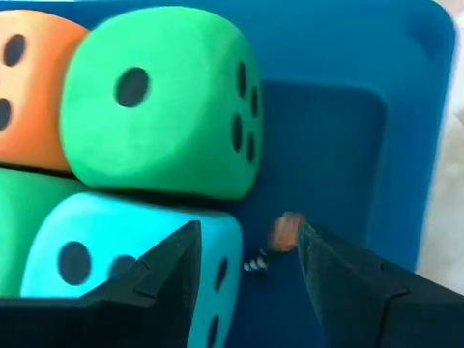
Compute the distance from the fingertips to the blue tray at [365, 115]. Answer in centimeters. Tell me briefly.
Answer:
About 11.0cm from the blue tray at [365, 115].
